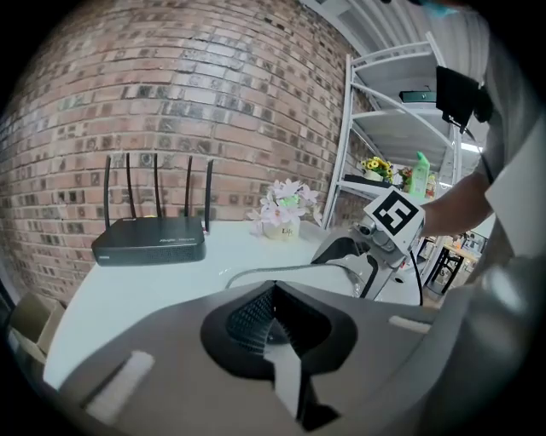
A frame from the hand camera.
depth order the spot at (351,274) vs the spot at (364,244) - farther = spot at (351,274)
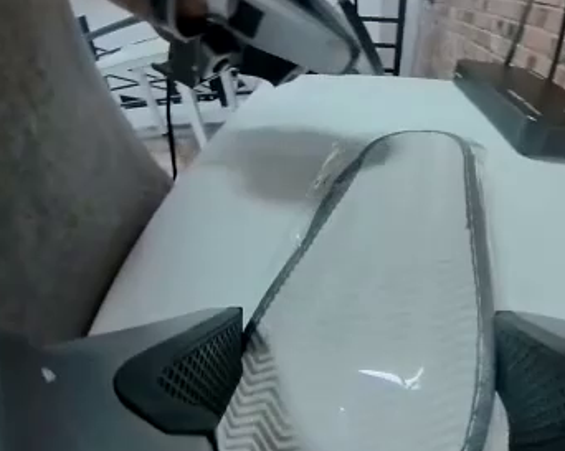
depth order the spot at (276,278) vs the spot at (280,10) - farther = spot at (276,278)
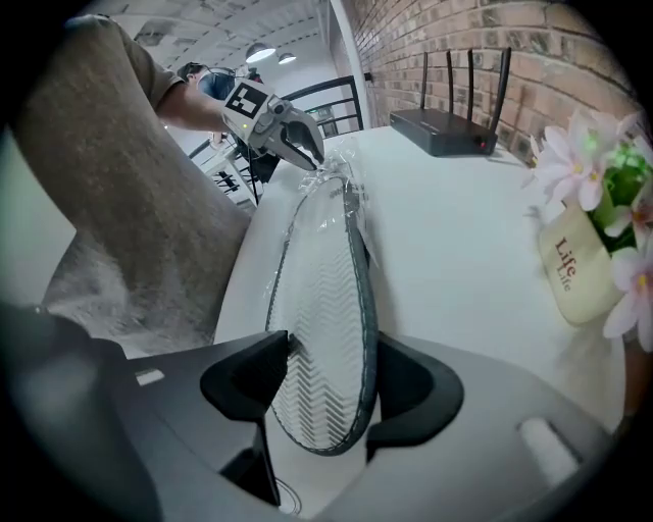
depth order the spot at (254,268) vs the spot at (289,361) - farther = spot at (254,268)
